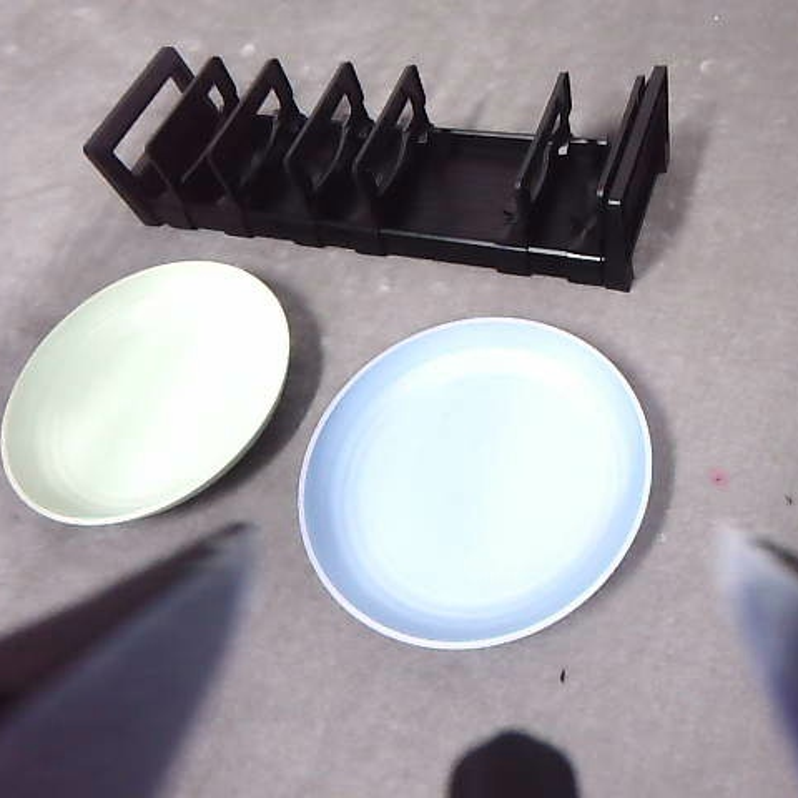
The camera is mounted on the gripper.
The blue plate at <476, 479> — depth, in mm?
Around 442 mm.

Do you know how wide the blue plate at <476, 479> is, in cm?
20.3 cm, roughly.

